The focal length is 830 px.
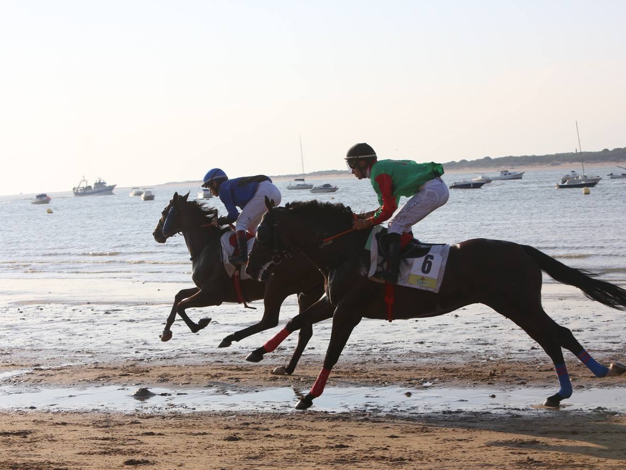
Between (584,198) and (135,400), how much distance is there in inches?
2985

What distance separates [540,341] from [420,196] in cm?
192

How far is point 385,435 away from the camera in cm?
734

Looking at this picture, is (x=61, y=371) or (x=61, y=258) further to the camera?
(x=61, y=258)

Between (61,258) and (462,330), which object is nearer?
(462,330)

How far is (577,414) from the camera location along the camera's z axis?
25.8 feet

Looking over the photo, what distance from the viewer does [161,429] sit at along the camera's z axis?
7.75 m

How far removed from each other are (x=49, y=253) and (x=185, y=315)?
30.5m

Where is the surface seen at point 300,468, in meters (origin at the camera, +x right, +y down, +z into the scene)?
(-0.09, 1.76, 6.28)

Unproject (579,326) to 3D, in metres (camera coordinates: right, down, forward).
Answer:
(4.11, 1.41, 12.84)

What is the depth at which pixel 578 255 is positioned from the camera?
1065 inches

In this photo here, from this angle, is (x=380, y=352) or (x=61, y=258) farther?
(x=61, y=258)

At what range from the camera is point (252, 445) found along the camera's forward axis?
23.2ft

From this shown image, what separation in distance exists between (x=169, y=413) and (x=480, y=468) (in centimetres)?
357

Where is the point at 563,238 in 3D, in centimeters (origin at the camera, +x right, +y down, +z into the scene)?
(1033, 14, 3434)

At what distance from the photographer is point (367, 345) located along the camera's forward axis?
39.5 feet

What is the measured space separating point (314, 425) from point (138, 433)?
63.6 inches

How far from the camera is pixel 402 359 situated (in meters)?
10.9

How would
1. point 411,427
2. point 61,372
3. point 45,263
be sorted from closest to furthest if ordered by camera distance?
point 411,427, point 61,372, point 45,263

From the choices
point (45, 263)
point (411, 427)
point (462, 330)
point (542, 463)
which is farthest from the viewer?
point (45, 263)

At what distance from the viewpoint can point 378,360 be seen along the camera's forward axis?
1087cm

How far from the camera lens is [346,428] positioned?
7660mm

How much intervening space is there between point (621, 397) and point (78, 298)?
1437cm
